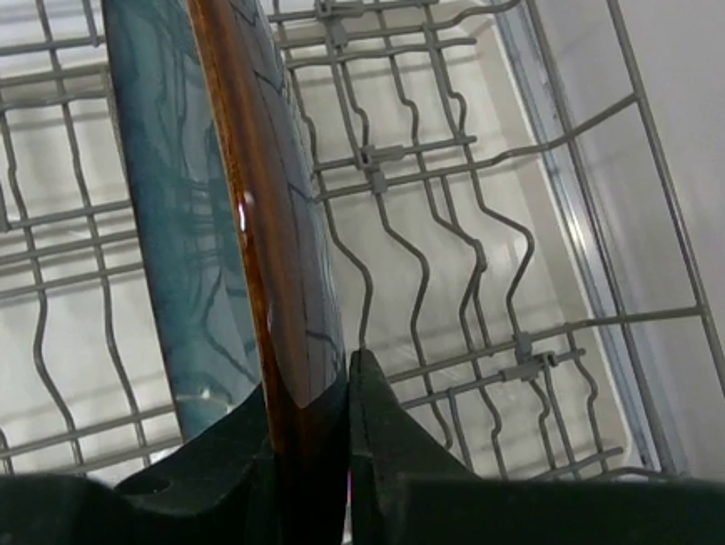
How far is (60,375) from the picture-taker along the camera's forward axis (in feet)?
1.00

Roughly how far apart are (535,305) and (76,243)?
0.24m

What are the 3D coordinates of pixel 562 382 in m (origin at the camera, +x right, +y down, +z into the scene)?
(0.111, 0.061, 0.365)

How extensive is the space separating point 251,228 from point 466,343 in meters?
0.28

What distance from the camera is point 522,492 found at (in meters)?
0.03

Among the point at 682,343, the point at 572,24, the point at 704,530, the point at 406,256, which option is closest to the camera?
the point at 704,530

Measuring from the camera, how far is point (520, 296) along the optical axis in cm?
36.9

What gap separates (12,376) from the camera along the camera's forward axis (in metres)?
0.30

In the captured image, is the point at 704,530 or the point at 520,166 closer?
the point at 704,530

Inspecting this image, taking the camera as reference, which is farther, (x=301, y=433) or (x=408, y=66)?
(x=408, y=66)

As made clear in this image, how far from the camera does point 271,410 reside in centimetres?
9.5

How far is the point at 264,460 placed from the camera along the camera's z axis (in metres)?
0.08

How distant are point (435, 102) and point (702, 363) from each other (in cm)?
21.9

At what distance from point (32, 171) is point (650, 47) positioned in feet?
1.17

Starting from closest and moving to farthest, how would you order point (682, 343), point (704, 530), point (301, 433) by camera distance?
point (704, 530) → point (301, 433) → point (682, 343)

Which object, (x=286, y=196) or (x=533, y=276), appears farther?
(x=533, y=276)

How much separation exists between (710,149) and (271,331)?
36.7 centimetres

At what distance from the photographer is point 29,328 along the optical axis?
0.30m

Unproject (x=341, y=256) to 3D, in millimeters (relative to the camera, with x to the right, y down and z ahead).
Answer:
(-11, -8, 349)

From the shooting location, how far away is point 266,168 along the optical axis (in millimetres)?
98

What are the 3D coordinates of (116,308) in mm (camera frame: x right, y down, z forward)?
(-119, 17, 314)

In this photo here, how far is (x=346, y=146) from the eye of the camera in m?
0.36

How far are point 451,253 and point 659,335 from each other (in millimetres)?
137
